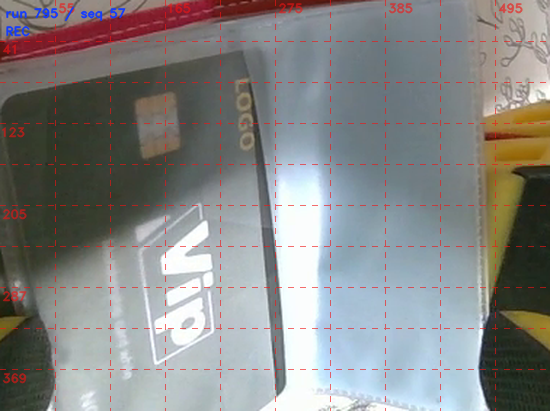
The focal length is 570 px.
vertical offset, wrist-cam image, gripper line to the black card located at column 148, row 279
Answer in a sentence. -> That's 0.1 cm up, gripper frame.
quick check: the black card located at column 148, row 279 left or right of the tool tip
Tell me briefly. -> Left, that's it.
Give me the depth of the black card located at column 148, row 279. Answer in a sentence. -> I'd estimate 10.6 cm.
